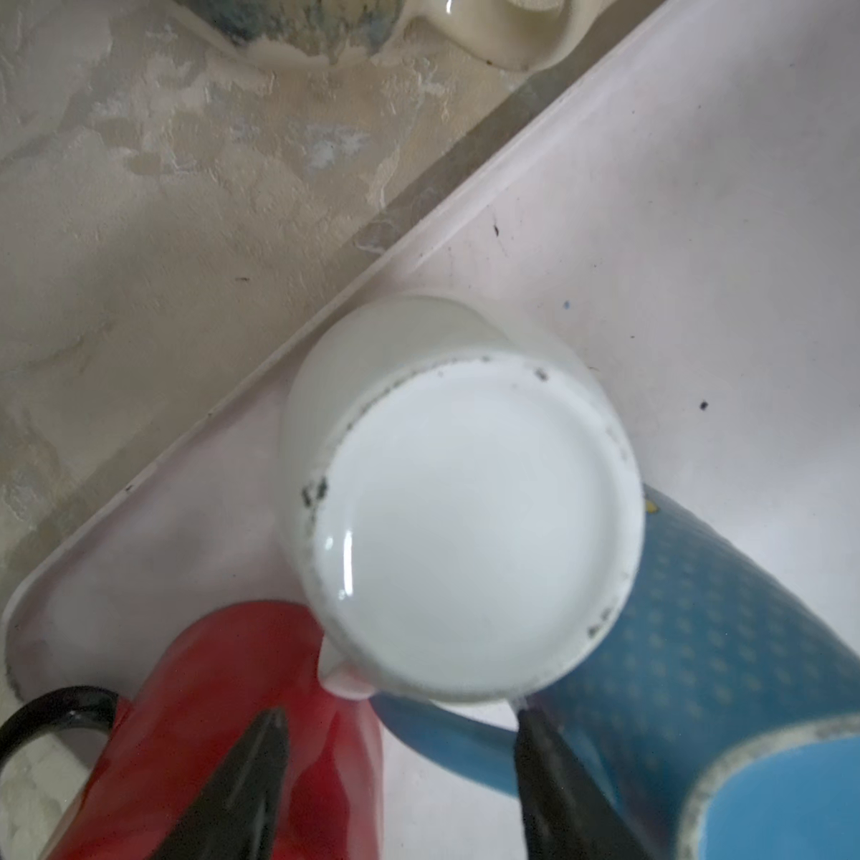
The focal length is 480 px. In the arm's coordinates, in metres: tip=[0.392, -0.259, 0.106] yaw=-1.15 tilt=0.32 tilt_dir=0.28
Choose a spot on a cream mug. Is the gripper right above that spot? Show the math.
Cream mug: pixel (502, 37)
Spot straight below the gripper: (396, 530)
Error right in the picture ≈ 0.034 m
Error up in the picture ≈ 0.147 m
Picture right, in the arm's axes = (cos(yaw), sin(yaw)) = (cos(-1.15), sin(-1.15)) = (0.408, -0.913)
Picture up, in the arm's axes = (-sin(yaw), cos(yaw)) = (0.913, 0.408)
Move = error right · picture right + error up · picture up = 0.034 · (0.408, -0.913) + 0.147 · (0.913, 0.408) = (0.148, 0.029) m
Goal = tip + move = (0.392, -0.259) + (0.148, 0.029) = (0.540, -0.230) m
Distance to move = √(0.148² + 0.029²) = 0.151 m
Lined up (within 0.02 m)? 0.151 ≥ 0.02, so no
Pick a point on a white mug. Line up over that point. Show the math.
White mug: pixel (459, 491)
Spot straight below the gripper: (396, 530)
Error right in the picture ≈ 0.007 m
Error up in the picture ≈ 0.044 m
Picture right, in the arm's axes = (cos(yaw), sin(yaw)) = (cos(-1.15), sin(-1.15)) = (0.408, -0.913)
Picture up, in the arm's axes = (-sin(yaw), cos(yaw)) = (0.913, 0.408)
Move = error right · picture right + error up · picture up = 0.007 · (0.408, -0.913) + 0.044 · (0.913, 0.408) = (0.043, 0.012) m
Goal = tip + move = (0.392, -0.259) + (0.043, 0.012) = (0.435, -0.247) m
Distance to move = √(0.043² + 0.012²) = 0.045 m
Lined up before moving (within 0.02 m)? 0.045 ≥ 0.02, so no
